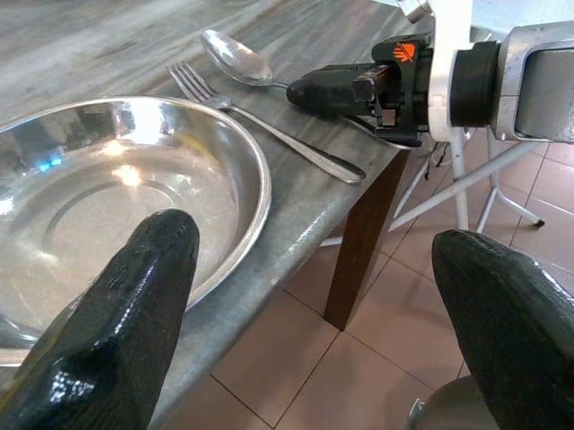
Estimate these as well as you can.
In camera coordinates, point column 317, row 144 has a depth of 24.1 centimetres.
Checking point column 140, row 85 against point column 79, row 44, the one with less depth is point column 140, row 85.
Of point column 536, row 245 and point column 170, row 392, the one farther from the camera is point column 536, row 245.
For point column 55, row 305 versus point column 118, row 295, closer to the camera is point column 118, row 295.
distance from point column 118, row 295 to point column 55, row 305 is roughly 12.6 centimetres
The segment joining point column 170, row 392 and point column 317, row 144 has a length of 16.6 centimetres.
